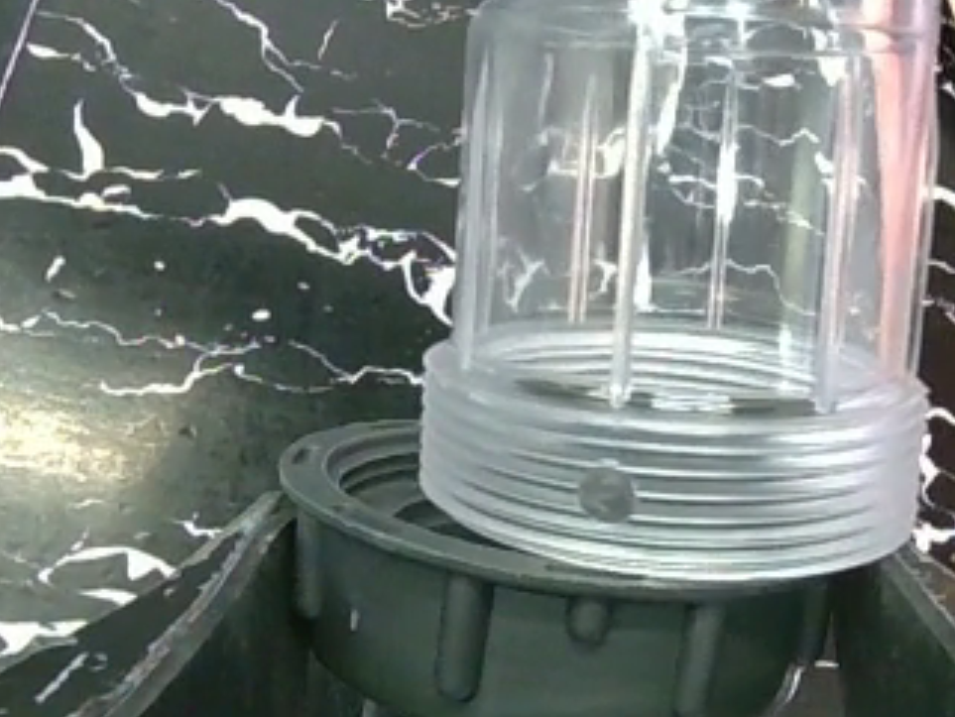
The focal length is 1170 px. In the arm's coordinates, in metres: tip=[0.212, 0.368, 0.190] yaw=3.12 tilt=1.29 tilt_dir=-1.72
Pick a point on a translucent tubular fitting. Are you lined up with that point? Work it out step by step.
Translucent tubular fitting: at (670, 388)
Where the gripper would land, going straight down: (587, 536)
Offset right in the image ≈ -0.008 m, ignoring height (the point only appears right of the landing spot because of the viewpoint)
Offset up in the image ≈ 0.004 m
Image right, in the arm's axes = (cos(yaw), sin(yaw)) = (cos(3.12), sin(3.12)) = (-1.000, 0.022)
Image up, in the arm's axes = (-sin(yaw), cos(yaw)) = (-0.022, -1.000)
Move = offset right × image right + offset up × image up = -0.008 × (-1.000, 0.022) + 0.004 × (-0.022, -1.000) = (0.008, -0.004) m
Target = tip + move = (0.212, 0.368) + (0.008, -0.004) = (0.220, 0.364) m
Distance to move = √(0.008² + (-0.004)²) = 0.009 m
Lined up (within 0.02 m)? 0.009 < 0.02, so yes
